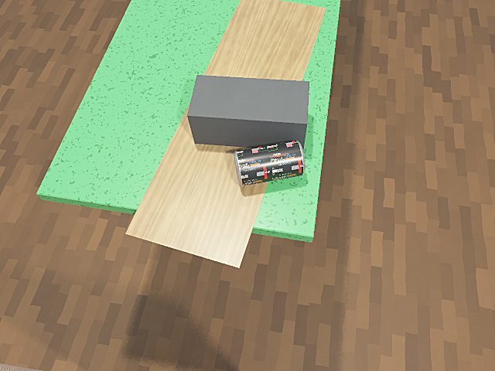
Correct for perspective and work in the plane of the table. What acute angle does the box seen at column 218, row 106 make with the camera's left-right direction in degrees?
7

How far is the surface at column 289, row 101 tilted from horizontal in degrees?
0

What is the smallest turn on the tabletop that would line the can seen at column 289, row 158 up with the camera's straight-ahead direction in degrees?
84

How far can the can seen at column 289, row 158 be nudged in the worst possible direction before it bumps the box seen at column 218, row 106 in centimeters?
0.5

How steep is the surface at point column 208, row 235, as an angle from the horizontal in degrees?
0

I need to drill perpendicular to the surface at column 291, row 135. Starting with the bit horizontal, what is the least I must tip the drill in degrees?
0

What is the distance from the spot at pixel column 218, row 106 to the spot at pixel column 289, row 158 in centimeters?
16.3

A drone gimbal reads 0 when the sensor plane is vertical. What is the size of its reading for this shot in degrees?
61

